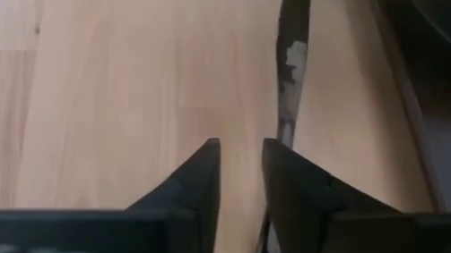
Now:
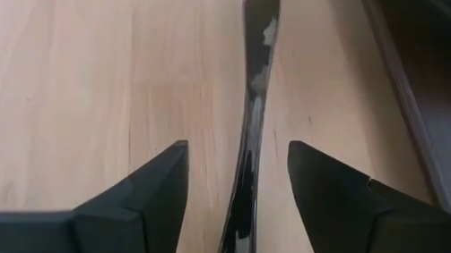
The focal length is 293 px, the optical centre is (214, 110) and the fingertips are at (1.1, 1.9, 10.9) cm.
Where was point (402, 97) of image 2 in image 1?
[411, 118]
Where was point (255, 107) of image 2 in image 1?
[285, 132]
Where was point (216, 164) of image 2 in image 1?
[250, 179]
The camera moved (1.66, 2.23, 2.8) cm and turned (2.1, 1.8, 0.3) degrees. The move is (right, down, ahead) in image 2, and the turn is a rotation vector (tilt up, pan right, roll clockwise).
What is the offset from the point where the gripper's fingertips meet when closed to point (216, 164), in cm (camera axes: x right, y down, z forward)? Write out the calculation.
Same point in image 1: (250, 179)
Lens distortion: small
Corrected for the turn = (250, 179) rotated by (-2.1, -1.8, -0.3) degrees = (241, 190)
Disparity in y = 190 - 164 = 26 px
Pixels from centre = 190 - 110 = 80 px
Depth = (focal length * move down - pixels from centre * move ahead) / disparity = (293 * 2.23 - 80 * 2.8) / 26 = (653.39 - 224) / 26 = 429.39 / 26 = 16.5 cm
Right of the camera = (x - centre x) * depth / focal length = (216 - 214) * 16.5 / 293 = 0.1 cm
Down from the camera = (y - centre y) * depth / focal length = (164 - 110) * 16.5 / 293 = 3.0 cm
From the fingertips = (right, down, depth) - fingertips = (0.1, 3.0, 16.5) - (1.1, 1.9, 10.9) = (-1.0, 1.1, 5.6) cm
Between the fingers? no
